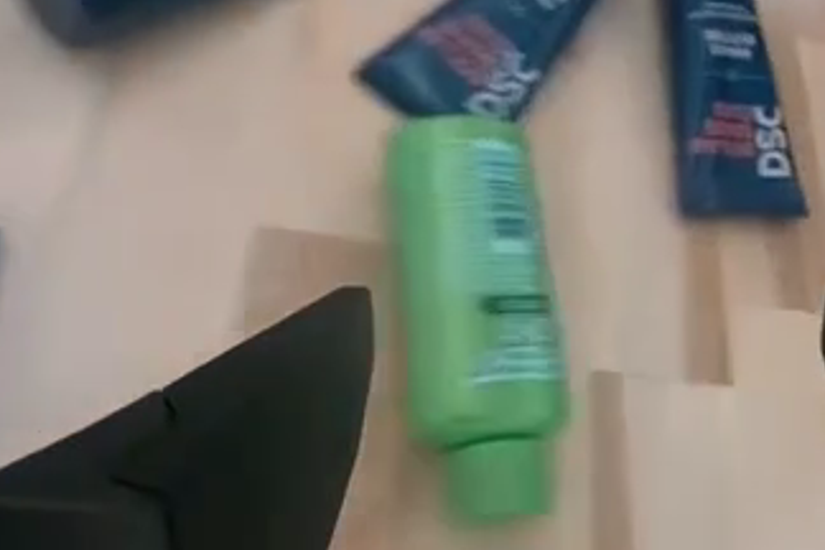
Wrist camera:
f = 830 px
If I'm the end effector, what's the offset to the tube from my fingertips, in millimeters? Left by 22 mm, up by 15 mm, forward by 152 mm
